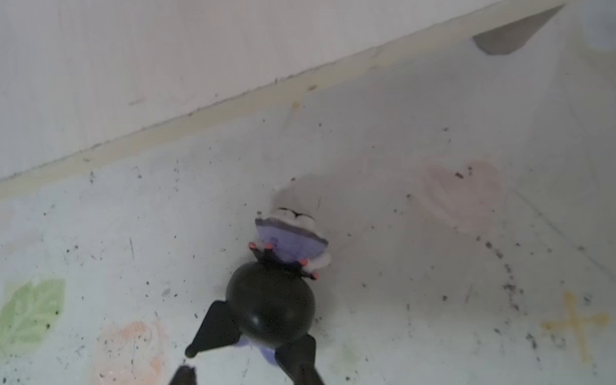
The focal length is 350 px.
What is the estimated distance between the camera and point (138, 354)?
156mm

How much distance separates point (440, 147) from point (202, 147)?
117 mm

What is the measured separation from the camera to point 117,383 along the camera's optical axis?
15.4 centimetres

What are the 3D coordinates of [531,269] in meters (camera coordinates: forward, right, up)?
(0.173, 0.094, -0.031)

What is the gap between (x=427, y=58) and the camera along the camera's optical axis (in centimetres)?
18.5

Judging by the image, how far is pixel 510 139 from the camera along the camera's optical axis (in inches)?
7.12

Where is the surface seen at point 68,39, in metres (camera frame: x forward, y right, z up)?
(0.110, -0.087, 0.052)

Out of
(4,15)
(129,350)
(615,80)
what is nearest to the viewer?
(4,15)

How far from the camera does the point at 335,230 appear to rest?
6.71 inches

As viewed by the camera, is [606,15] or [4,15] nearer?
[4,15]

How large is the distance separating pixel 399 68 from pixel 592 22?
8.9cm

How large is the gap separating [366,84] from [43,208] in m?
0.182

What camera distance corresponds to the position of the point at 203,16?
0.113 metres

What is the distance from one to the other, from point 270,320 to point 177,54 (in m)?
0.099

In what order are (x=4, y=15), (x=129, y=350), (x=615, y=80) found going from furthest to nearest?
(x=615, y=80), (x=129, y=350), (x=4, y=15)

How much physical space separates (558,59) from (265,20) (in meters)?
0.150

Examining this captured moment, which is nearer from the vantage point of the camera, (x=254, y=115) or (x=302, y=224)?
(x=302, y=224)

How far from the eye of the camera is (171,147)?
0.564 ft

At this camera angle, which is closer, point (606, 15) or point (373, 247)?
point (373, 247)

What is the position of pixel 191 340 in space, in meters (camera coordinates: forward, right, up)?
(0.159, -0.057, -0.067)

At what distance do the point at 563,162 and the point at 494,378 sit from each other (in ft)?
0.311

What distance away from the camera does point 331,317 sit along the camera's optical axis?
0.539ft

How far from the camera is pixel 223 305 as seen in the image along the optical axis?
0.146 m
